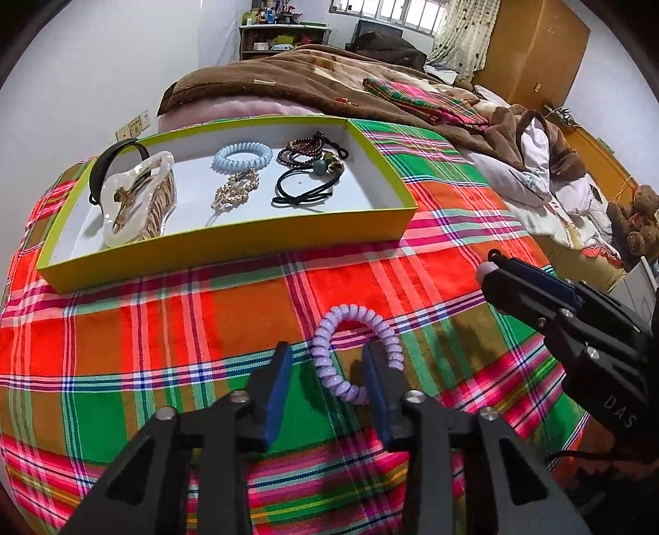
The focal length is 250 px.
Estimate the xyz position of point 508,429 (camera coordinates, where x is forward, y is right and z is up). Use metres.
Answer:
(0.054, 0.058, -0.046)

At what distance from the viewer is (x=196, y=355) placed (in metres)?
0.117

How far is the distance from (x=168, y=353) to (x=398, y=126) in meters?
0.391

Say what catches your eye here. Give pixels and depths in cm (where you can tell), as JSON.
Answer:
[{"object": "yellow tray", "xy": [231, 247], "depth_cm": 13.8}, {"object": "plaid cloth", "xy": [163, 322], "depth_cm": 12.2}, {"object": "lilac coil hair tie", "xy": [354, 349]}]

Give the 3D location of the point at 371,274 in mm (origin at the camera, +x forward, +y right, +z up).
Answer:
(161, 29, 6)

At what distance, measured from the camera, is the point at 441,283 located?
0.542 feet

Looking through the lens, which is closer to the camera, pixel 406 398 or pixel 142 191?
pixel 406 398

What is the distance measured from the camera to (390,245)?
0.178m

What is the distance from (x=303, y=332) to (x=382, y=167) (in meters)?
0.146

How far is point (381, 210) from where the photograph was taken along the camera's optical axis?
0.147m

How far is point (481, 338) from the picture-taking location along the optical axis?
5.79 inches

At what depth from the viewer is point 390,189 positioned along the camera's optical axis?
0.599 ft

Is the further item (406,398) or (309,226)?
(309,226)

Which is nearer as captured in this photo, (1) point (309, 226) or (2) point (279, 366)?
(2) point (279, 366)

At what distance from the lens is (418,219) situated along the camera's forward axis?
7.85 inches

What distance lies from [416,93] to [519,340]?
2.753ft

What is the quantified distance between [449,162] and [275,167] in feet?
0.758

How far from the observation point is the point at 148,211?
0.121 metres
